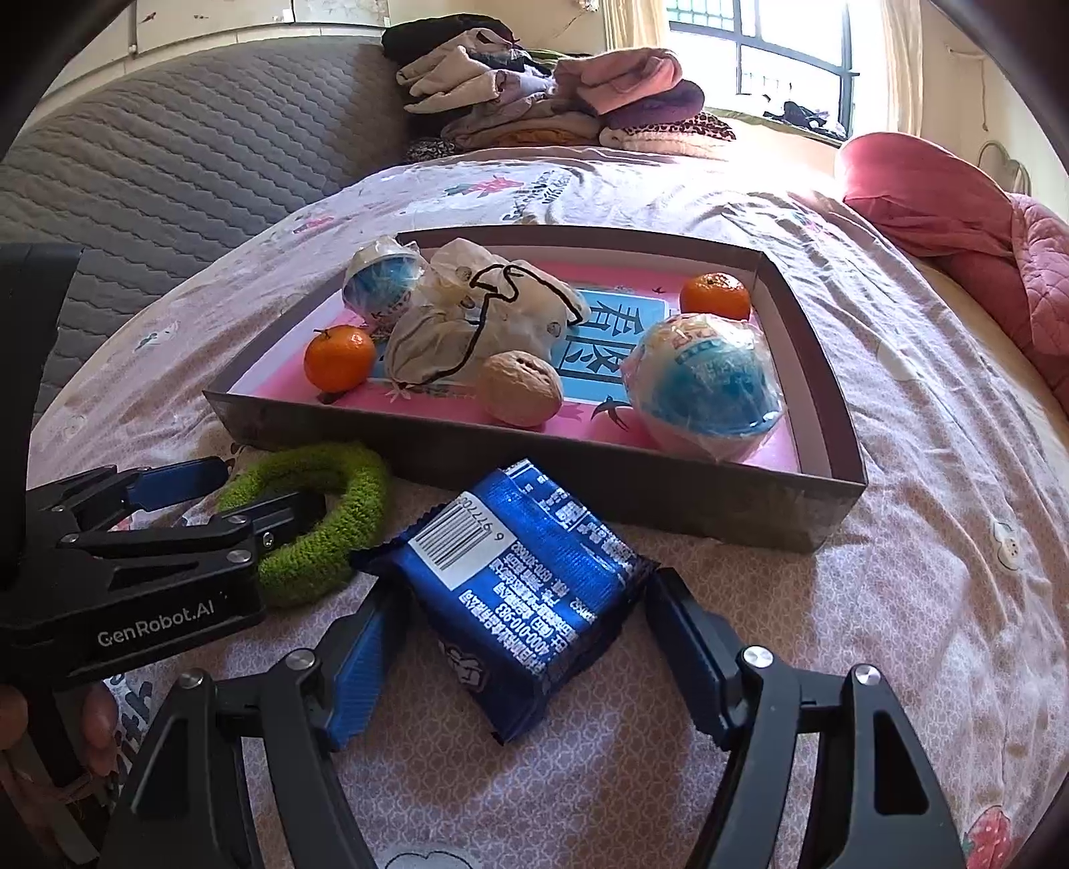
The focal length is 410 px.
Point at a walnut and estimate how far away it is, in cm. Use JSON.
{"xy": [518, 388], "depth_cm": 14.7}
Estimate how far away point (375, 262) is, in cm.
18.4
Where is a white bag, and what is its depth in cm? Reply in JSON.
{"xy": [462, 297], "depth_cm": 18.4}
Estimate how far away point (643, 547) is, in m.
0.13
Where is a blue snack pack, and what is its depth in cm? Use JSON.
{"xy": [525, 586], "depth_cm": 9.3}
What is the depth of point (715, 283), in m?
0.18
